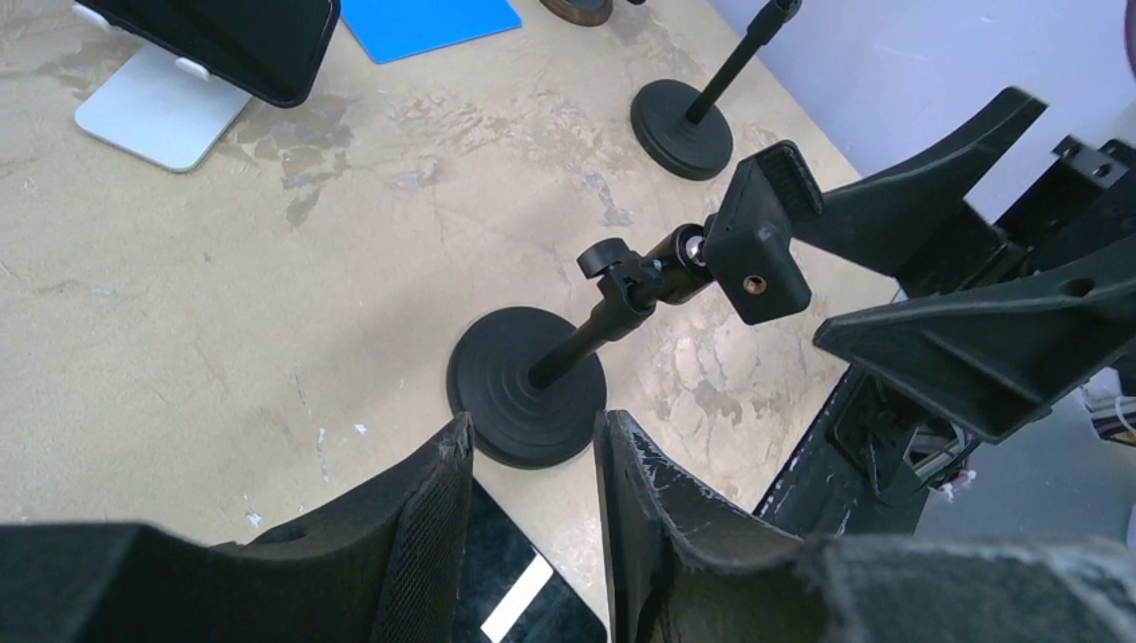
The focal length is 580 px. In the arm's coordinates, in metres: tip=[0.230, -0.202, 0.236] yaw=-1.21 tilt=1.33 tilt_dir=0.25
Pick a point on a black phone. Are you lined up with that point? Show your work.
Black phone: at (257, 40)
Going straight down, the gripper lands at: (408, 532)
Error right in the picture ≈ -0.129 m
Error up in the picture ≈ 0.240 m
Picture right, in the arm's axes = (cos(yaw), sin(yaw)) = (cos(-1.21), sin(-1.21)) = (0.353, -0.936)
Picture up, in the arm's axes = (-sin(yaw), cos(yaw)) = (0.936, 0.353)
Move = error right * picture right + error up * picture up = -0.129 * (0.353, -0.936) + 0.240 * (0.936, 0.353) = (0.179, 0.205) m
New position = tip + move = (0.230, -0.202) + (0.179, 0.205) = (0.409, 0.003) m
Distance to move = sqrt(0.179^2 + 0.205^2) = 0.272 m
Lined up (within 0.02 m)? 0.272 >= 0.02, so no
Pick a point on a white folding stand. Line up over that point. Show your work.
White folding stand: at (160, 110)
Going straight down, the gripper lands at: (408, 532)
Error right in the picture ≈ -0.187 m
Error up in the picture ≈ 0.237 m
Picture right, in the arm's axes = (cos(yaw), sin(yaw)) = (cos(-1.21), sin(-1.21)) = (0.353, -0.936)
Picture up, in the arm's axes = (-sin(yaw), cos(yaw)) = (0.936, 0.353)
Move = error right * picture right + error up * picture up = -0.187 * (0.353, -0.936) + 0.237 * (0.936, 0.353) = (0.156, 0.259) m
New position = tip + move = (0.230, -0.202) + (0.156, 0.259) = (0.386, 0.057) m
Distance to move = sqrt(0.156^2 + 0.259^2) = 0.302 m
Lined up to begin with (within 0.02 m)? 0.302 >= 0.02, so no
